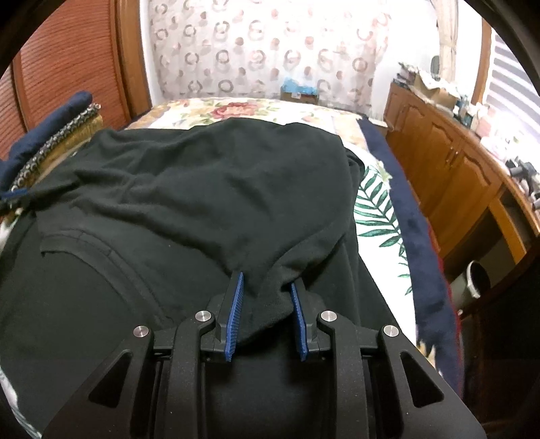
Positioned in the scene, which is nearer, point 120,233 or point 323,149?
point 120,233

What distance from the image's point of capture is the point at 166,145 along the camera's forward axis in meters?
0.21

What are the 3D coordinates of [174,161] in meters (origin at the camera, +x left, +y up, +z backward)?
(0.090, 0.063, -0.190)

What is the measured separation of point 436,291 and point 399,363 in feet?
1.59

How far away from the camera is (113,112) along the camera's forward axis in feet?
2.87

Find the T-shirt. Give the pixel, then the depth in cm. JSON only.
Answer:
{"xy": [209, 189], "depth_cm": 15.8}

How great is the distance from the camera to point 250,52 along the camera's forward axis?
1370 millimetres

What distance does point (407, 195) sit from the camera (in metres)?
0.58

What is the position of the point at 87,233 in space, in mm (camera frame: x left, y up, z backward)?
(160, -9, -139)

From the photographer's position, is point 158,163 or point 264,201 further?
point 158,163

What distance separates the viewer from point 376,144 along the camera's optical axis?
2.745 ft

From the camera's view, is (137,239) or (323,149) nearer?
(137,239)

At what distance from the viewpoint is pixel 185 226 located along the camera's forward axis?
0.14 meters

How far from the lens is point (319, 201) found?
0.14 metres

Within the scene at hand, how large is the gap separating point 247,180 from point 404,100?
1.80 m

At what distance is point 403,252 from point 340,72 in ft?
6.26

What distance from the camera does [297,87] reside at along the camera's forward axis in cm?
151.2

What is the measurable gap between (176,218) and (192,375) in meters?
0.12
